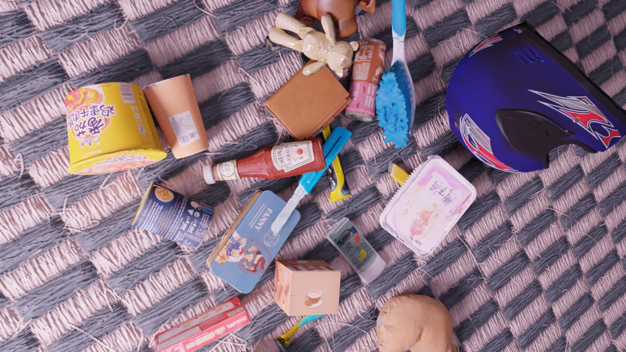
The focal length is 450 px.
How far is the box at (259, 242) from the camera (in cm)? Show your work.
Edges: (281, 198), (224, 281)
True span ≈ 17.5 cm
Span in pixels = √((281 − 224)² + (281 − 198)²) = 101 px
Distance from the camera = focal length × true span / span in pixels = 450 × 17.5 / 101 = 78.0 cm
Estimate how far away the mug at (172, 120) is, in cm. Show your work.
Edges: (165, 79), (188, 156)
True span ≈ 13.0 cm
Span in pixels = √((188 − 165)² + (156 − 79)²) = 80 px
Distance from the camera = focal length × true span / span in pixels = 450 × 13.0 / 80 = 73.1 cm
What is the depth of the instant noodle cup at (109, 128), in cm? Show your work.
Edges: (68, 152), (167, 153)
True span ≈ 14.7 cm
Span in pixels = √((167 − 68)² + (153 − 152)²) = 99 px
Distance from the camera = focal length × true span / span in pixels = 450 × 14.7 / 99 = 66.8 cm
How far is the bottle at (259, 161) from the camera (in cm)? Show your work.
Edges: (203, 175), (324, 153)
True span ≈ 20.8 cm
Span in pixels = √((324 − 203)² + (175 − 153)²) = 123 px
Distance from the camera = focal length × true span / span in pixels = 450 × 20.8 / 123 = 76.1 cm
